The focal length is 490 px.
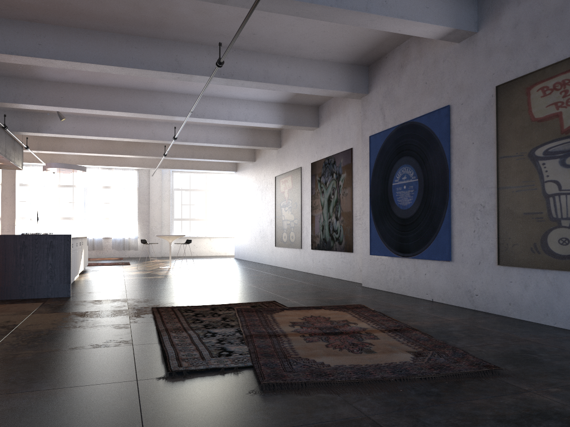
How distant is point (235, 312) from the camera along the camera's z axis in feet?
19.1

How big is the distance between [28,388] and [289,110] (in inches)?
361

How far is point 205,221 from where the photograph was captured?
73.0 feet

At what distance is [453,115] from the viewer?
21.6 ft

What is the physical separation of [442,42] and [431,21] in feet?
3.27

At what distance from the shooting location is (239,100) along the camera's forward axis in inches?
431

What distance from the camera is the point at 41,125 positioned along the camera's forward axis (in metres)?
12.2

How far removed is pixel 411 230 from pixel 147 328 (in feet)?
13.7

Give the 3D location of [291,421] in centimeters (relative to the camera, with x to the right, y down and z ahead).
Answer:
(-7, 100, 251)

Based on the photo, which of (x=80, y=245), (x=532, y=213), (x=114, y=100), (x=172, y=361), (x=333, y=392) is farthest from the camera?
(x=80, y=245)

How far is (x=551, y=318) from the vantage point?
5074 mm

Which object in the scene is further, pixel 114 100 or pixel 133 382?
pixel 114 100

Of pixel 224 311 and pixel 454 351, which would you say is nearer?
pixel 454 351

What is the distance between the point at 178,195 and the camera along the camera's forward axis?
21854mm

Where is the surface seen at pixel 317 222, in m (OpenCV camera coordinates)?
(0.26, -0.04, 11.69)

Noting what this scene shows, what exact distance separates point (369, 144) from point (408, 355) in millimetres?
5606

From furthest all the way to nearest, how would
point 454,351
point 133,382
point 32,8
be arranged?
point 32,8 → point 454,351 → point 133,382

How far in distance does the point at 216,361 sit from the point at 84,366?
3.11 ft

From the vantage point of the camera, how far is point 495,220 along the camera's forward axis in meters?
5.84

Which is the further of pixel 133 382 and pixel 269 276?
pixel 269 276

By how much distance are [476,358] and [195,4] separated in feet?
18.0

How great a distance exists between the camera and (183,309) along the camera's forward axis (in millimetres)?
6162

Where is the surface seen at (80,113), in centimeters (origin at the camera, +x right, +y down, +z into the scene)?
(-559, -275, 1223)
